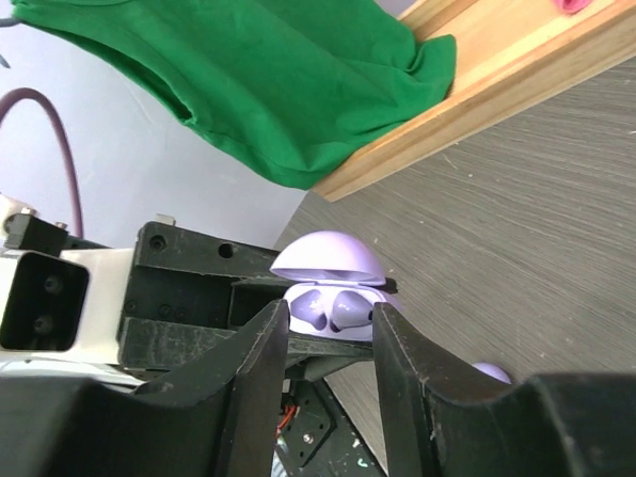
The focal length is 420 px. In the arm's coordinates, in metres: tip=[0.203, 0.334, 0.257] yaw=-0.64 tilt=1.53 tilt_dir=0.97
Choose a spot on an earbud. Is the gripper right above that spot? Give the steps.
Earbud: pixel (352, 309)
Going straight down, the gripper lands at: (344, 318)
Error right in the picture ≈ 0.005 m
Error up in the picture ≈ 0.002 m
Picture right, in the arm's axes = (cos(yaw), sin(yaw)) = (cos(-0.64), sin(-0.64)) = (0.802, -0.597)
Picture up, in the arm's axes = (-sin(yaw), cos(yaw)) = (0.597, 0.802)
Move = error right × picture right + error up × picture up = 0.005 × (0.802, -0.597) + 0.002 × (0.597, 0.802) = (0.005, -0.001) m
New position = tip + move = (0.203, 0.334) + (0.005, -0.001) = (0.208, 0.333) m
Length of the move = √(0.005² + (-0.001)²) = 0.005 m
Lined up (within 0.02 m)? 0.005 < 0.02, so yes
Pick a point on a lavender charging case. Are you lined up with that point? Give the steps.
Lavender charging case: pixel (337, 271)
Going straight down, the gripper lands at: (344, 318)
Error right in the picture ≈ 0.006 m
Error up in the picture ≈ 0.014 m
Picture right, in the arm's axes = (cos(yaw), sin(yaw)) = (cos(-0.64), sin(-0.64)) = (0.802, -0.597)
Picture up, in the arm's axes = (-sin(yaw), cos(yaw)) = (0.597, 0.802)
Move = error right × picture right + error up × picture up = 0.006 × (0.802, -0.597) + 0.014 × (0.597, 0.802) = (0.013, 0.008) m
New position = tip + move = (0.203, 0.334) + (0.013, 0.008) = (0.216, 0.342) m
Length of the move = √(0.013² + 0.008²) = 0.015 m
Lined up (within 0.02 m)? 0.015 < 0.02, so yes
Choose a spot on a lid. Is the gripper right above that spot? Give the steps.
Lid: pixel (318, 256)
Going straight down, the gripper lands at: (344, 318)
Error right in the picture ≈ 0.004 m
Error up in the picture ≈ 0.018 m
Picture right, in the arm's axes = (cos(yaw), sin(yaw)) = (cos(-0.64), sin(-0.64)) = (0.802, -0.597)
Picture up, in the arm's axes = (-sin(yaw), cos(yaw)) = (0.597, 0.802)
Move = error right × picture right + error up × picture up = 0.004 × (0.802, -0.597) + 0.018 × (0.597, 0.802) = (0.014, 0.012) m
New position = tip + move = (0.203, 0.334) + (0.014, 0.012) = (0.217, 0.346) m
Length of the move = √(0.014² + 0.012²) = 0.018 m
Lined up (within 0.02 m)? 0.018 < 0.02, so yes
